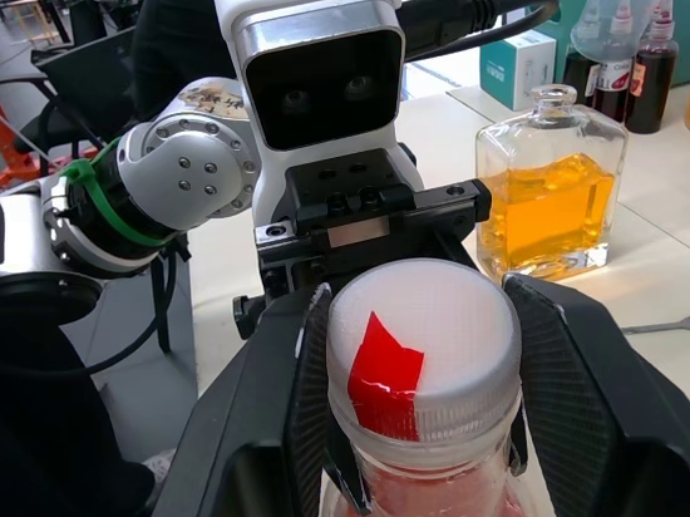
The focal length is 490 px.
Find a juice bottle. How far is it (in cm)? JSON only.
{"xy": [423, 369], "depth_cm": 8.2}
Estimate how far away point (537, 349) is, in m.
0.082
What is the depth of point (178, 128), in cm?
22.2
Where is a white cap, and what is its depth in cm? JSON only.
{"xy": [425, 340], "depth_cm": 8.6}
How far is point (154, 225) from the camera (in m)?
0.247
